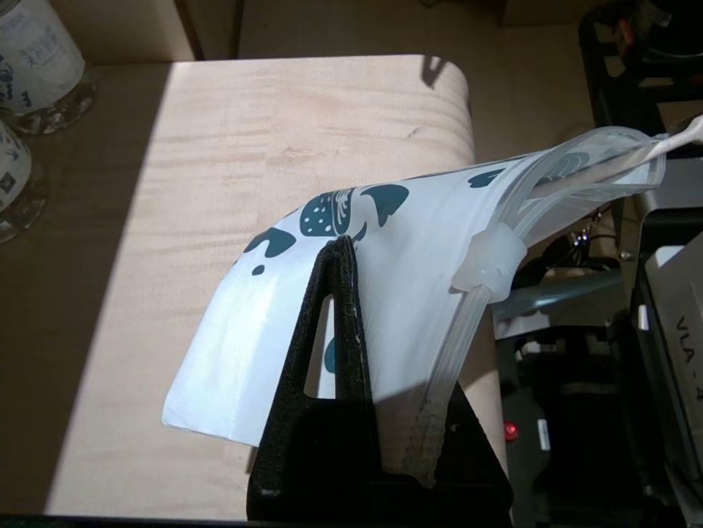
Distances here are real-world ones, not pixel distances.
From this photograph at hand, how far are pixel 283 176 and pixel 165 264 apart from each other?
8.6 cm

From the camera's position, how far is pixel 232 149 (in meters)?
0.29

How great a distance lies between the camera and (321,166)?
0.939 ft

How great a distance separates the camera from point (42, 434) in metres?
0.22

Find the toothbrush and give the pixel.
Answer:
[686, 135]

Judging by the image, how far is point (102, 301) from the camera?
0.818ft

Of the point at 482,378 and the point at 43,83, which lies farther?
the point at 43,83

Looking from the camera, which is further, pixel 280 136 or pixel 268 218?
pixel 280 136

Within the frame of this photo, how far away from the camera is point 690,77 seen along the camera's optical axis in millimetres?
496

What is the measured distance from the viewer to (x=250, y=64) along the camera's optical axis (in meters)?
0.33

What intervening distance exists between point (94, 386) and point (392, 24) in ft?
4.57

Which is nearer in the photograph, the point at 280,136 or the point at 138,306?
the point at 138,306

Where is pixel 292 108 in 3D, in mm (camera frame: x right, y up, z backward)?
(-38, 101, -309)

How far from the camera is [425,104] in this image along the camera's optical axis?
1.009 ft

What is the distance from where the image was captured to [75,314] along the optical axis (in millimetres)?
246

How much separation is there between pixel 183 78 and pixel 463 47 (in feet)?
3.95

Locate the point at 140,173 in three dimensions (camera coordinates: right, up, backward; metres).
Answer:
(-0.132, 0.057, -0.289)

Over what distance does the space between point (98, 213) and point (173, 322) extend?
91 mm
